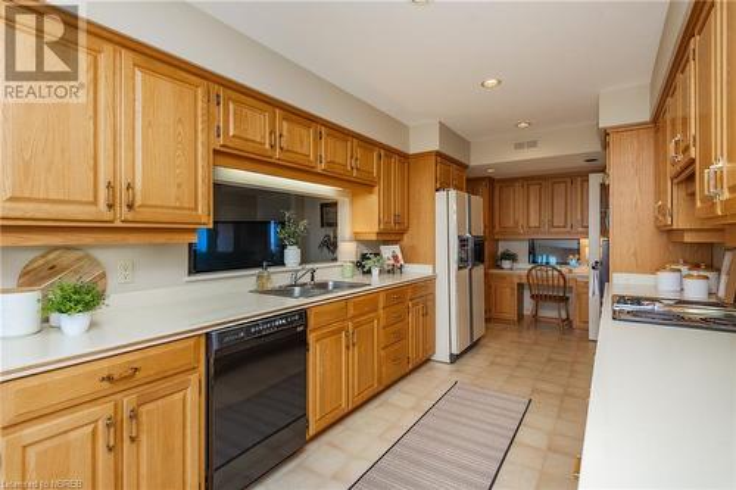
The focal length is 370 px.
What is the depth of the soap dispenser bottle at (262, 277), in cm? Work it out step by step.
Edge pixels: (263, 261), (263, 290)
Physical size ≈ 21.1 cm
Size in the image = 290 - 261 = 29 px
Depth = focal length * physical size / size in the image = 370 * 21.1 / 29 = 269.2 cm
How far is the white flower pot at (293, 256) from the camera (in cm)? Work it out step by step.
Edge pixels: (292, 245), (292, 267)
Physical size ≈ 18.1 cm
Size in the image = 267 - 245 = 22 px
Depth = focal length * physical size / size in the image = 370 * 18.1 / 22 = 304.4 cm
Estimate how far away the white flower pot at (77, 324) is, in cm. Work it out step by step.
Edge pixels: (57, 319), (92, 319)
Physical size ≈ 13.5 cm
Size in the image = 92 - 57 = 35 px
Depth = focal length * physical size / size in the image = 370 * 13.5 / 35 = 142.7 cm
